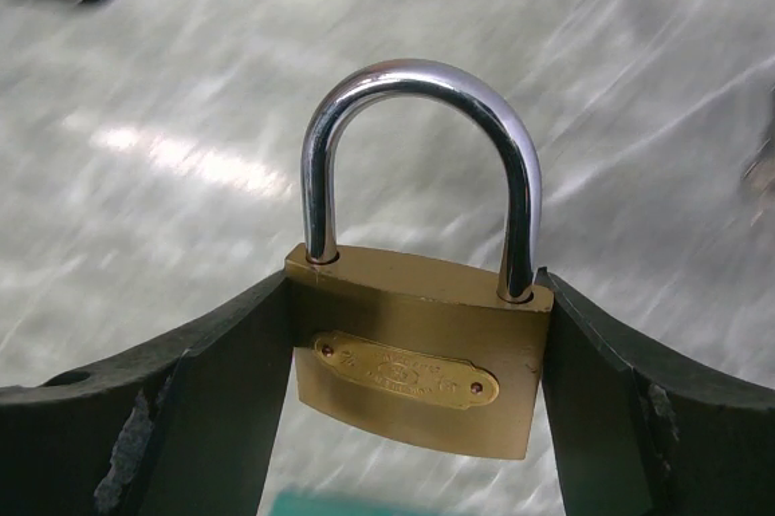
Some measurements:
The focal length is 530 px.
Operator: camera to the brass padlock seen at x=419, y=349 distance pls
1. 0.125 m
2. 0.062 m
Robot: 1. 0.125 m
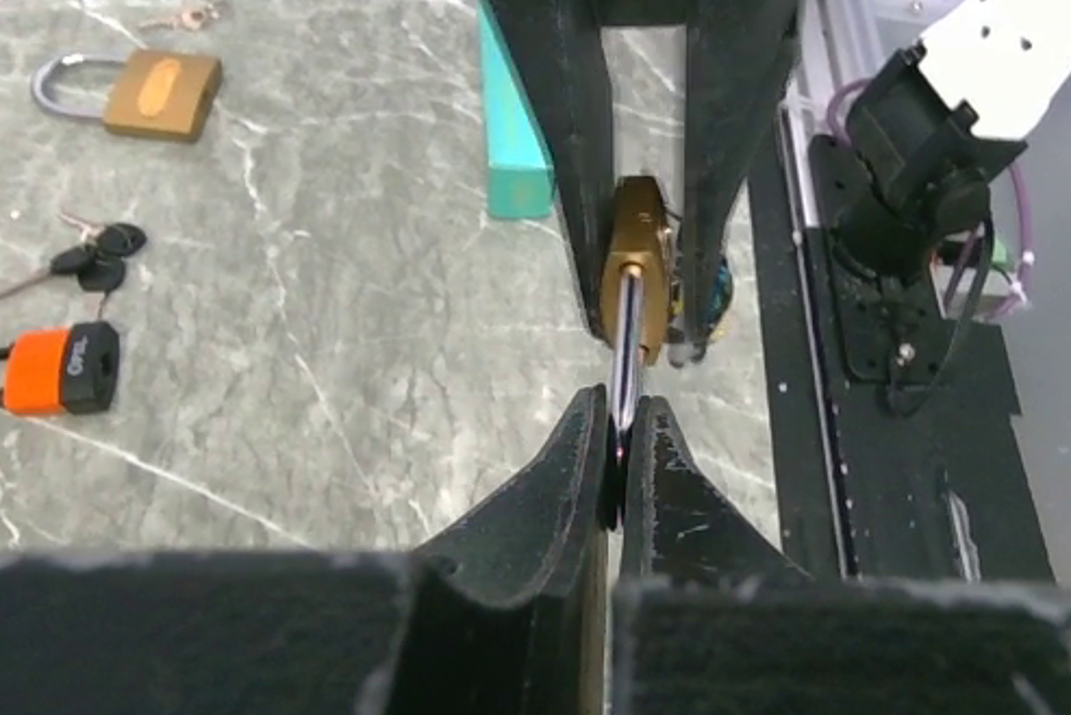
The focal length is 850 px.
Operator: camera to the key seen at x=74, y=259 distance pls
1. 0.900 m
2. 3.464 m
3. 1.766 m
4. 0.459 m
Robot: 4. 0.459 m
